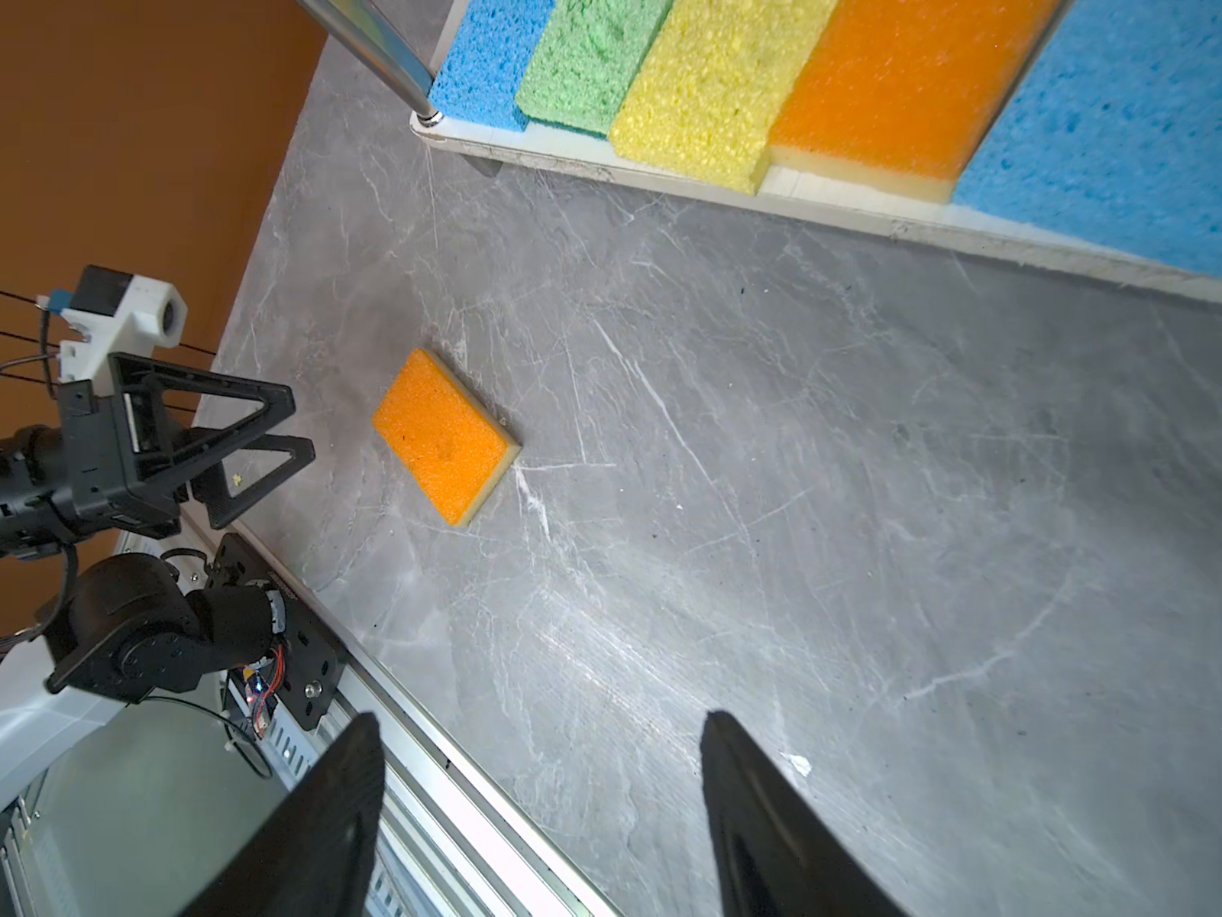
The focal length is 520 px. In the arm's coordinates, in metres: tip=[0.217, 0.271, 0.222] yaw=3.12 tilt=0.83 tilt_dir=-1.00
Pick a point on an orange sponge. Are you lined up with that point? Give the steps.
Orange sponge: pixel (906, 78)
Where the gripper would land if lowered vertically: (740, 615)
Error right in the image ≈ 0.087 m
Error up in the image ≈ 0.190 m
Image right, in the arm's axes = (cos(yaw), sin(yaw)) = (cos(3.12), sin(3.12)) = (-1.000, 0.022)
Image up, in the arm's axes = (-sin(yaw), cos(yaw)) = (-0.022, -1.000)
Move = error right × image right + error up × image up = 0.087 × (-1.000, 0.022) + 0.190 × (-0.022, -1.000) = (-0.091, -0.188) m
Goal = tip + move = (0.217, 0.271) + (-0.091, -0.188) = (0.126, 0.083) m
Length of the move = √((-0.091)² + (-0.188)²) = 0.209 m
Lined up (within 0.02 m)? 0.209 ≥ 0.02, so no
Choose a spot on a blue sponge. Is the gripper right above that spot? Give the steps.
Blue sponge: pixel (1136, 150)
Where the gripper would land if lowered vertically: (740, 615)
Error right in the image ≈ 0.140 m
Error up in the image ≈ 0.143 m
Image right, in the arm's axes = (cos(yaw), sin(yaw)) = (cos(3.12), sin(3.12)) = (-1.000, 0.022)
Image up, in the arm's axes = (-sin(yaw), cos(yaw)) = (-0.022, -1.000)
Move = error right × image right + error up × image up = 0.140 × (-1.000, 0.022) + 0.143 × (-0.022, -1.000) = (-0.143, -0.140) m
Goal = tip + move = (0.217, 0.271) + (-0.143, -0.140) = (0.074, 0.131) m
Length of the move = √((-0.143)² + (-0.140)²) = 0.200 m
Lined up (within 0.02 m)? 0.200 ≥ 0.02, so no
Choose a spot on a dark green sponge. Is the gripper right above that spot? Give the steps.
Dark green sponge: pixel (586, 62)
Where the gripper would land if lowered vertically: (740, 615)
Error right in the image ≈ -0.041 m
Error up in the image ≈ 0.262 m
Image right, in the arm's axes = (cos(yaw), sin(yaw)) = (cos(3.12), sin(3.12)) = (-1.000, 0.022)
Image up, in the arm's axes = (-sin(yaw), cos(yaw)) = (-0.022, -1.000)
Move = error right × image right + error up × image up = -0.041 × (-1.000, 0.022) + 0.262 × (-0.022, -1.000) = (0.035, -0.263) m
Goal = tip + move = (0.217, 0.271) + (0.035, -0.263) = (0.252, 0.008) m
Length of the move = √(0.035² + (-0.263)²) = 0.265 m
Lined up (within 0.02 m)? 0.265 ≥ 0.02, so no
